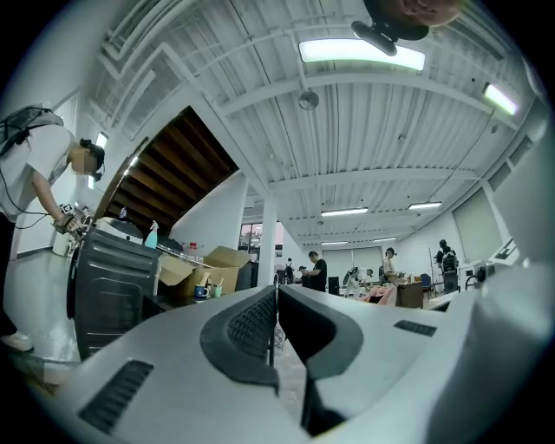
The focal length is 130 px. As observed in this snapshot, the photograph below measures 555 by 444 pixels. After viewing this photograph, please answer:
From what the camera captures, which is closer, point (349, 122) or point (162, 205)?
point (349, 122)

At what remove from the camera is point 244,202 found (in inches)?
81.87

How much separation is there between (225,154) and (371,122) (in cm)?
224.7

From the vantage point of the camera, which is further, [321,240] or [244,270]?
[321,240]

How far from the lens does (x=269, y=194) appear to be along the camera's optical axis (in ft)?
8.770

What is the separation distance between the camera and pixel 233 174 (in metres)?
2.368

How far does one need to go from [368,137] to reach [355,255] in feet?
19.363

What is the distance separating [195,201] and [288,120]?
2023 millimetres

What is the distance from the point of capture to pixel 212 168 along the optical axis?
1.983m

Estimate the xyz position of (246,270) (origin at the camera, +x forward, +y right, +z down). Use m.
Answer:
(2.059, -0.473, 0.799)

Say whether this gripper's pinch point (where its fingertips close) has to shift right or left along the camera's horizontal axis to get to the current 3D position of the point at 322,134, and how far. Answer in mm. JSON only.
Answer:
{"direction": "right", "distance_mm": 663}

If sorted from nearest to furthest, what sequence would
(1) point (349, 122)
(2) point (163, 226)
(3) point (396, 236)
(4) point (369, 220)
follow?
(1) point (349, 122) < (2) point (163, 226) < (4) point (369, 220) < (3) point (396, 236)

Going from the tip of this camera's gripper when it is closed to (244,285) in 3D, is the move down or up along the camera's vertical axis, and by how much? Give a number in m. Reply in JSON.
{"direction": "down", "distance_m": 0.940}

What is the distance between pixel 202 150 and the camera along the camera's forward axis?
1676mm

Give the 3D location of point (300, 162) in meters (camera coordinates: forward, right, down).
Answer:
(2.158, 0.435, -1.050)

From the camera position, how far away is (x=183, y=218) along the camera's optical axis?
241.8 centimetres

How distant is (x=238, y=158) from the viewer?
181.0cm

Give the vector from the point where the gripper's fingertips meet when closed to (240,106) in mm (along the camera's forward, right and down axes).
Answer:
(1031, -392, -1336)

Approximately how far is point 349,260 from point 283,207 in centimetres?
475.0

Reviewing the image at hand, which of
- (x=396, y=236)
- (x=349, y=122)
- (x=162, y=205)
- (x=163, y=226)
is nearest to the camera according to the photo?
(x=349, y=122)

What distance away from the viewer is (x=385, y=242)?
5553 mm

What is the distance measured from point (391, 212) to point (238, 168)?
4.551m

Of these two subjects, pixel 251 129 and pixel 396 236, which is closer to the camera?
pixel 251 129

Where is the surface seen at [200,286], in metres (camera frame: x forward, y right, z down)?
(0.843, -0.555, 0.477)

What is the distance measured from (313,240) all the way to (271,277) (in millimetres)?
3508

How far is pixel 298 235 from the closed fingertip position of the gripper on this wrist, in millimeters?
5530

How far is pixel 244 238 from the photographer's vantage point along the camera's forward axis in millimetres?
8079
